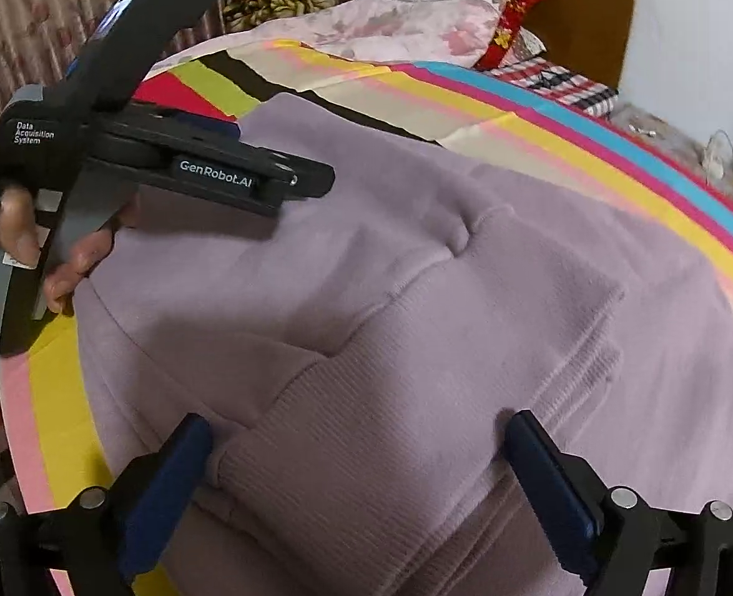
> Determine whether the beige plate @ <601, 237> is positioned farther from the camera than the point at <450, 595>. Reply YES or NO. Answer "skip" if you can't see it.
skip
